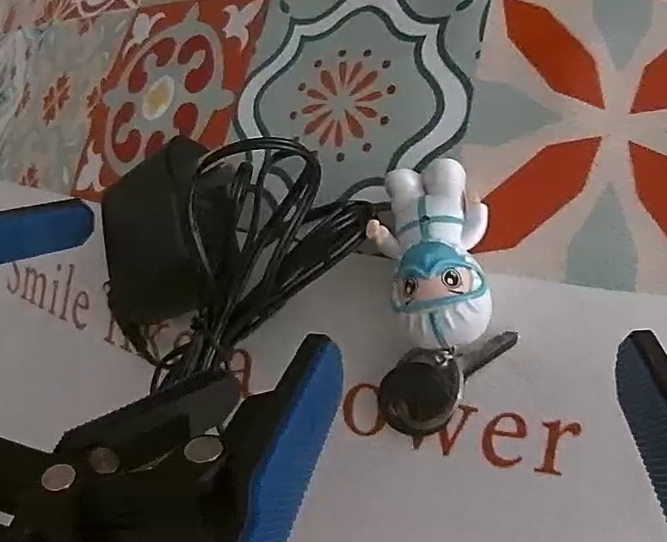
**Question:** From where this photo was taken, how far away is the dark round fob at (x=419, y=391)? Give it in inches. Leave out the unit.
**Answer:** 5.6

**Question:** Give me the depth of the key at (x=492, y=350). Give it in inches. Leave out the unit.
**Answer:** 5.6

**Question:** Answer this for the image: pixel (x=168, y=420) closer to the camera than pixel (x=441, y=477)?
**Answer:** Yes

**Question:** So how far is the key at (x=492, y=350) from the dark round fob at (x=419, y=391)? Give it in inches. Leave out the unit.
**Answer:** 0.9

**Question:** How far is pixel (x=568, y=459) from me, looking through this camera? Give it in inches. Leave out the unit.
**Answer:** 5.2

